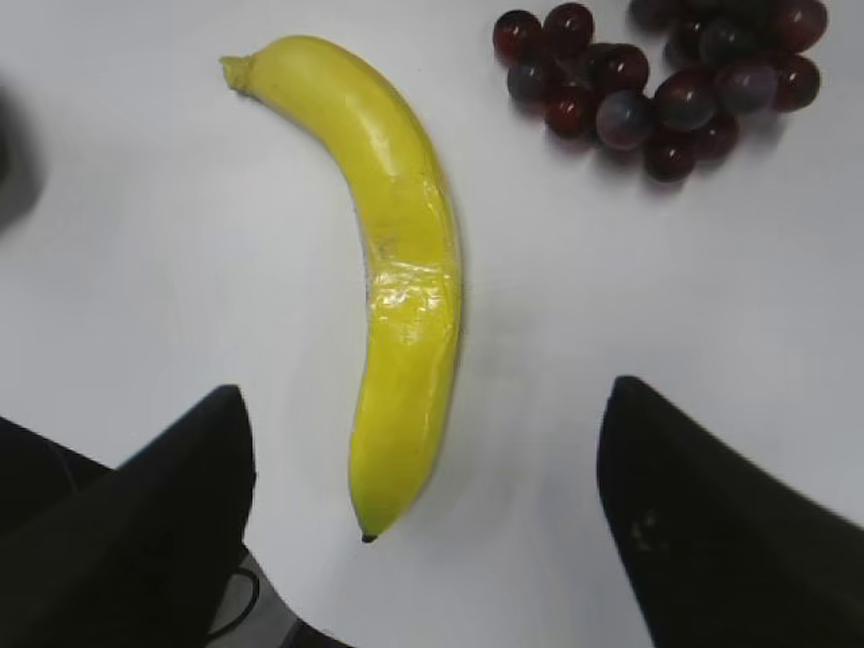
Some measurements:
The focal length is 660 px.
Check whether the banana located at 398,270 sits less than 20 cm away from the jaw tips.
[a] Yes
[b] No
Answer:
a
